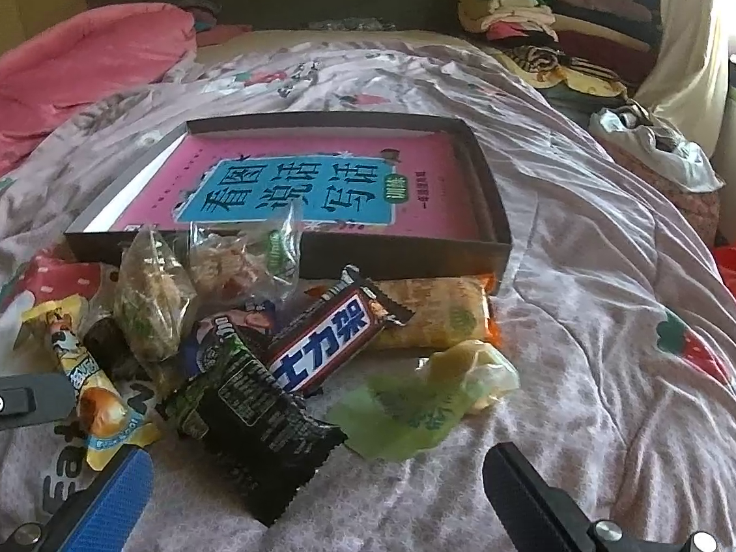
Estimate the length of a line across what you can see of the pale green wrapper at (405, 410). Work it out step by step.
Real size ≈ 7.7 cm
Edges: (349, 448), (496, 349)
Apparent size = √((496 - 349)² + (448 - 349)²) = 177 px
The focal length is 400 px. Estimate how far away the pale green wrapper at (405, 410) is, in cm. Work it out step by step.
Depth = focal length × real size / apparent size = 400 × 7.7 / 177 = 17.4 cm
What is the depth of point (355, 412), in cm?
17.9
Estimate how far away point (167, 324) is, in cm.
17.8
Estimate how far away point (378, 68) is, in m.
0.658
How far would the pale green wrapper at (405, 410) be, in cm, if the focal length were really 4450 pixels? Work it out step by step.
Depth = focal length × real size / apparent size = 4450 × 7.7 / 177 = 193.6 cm
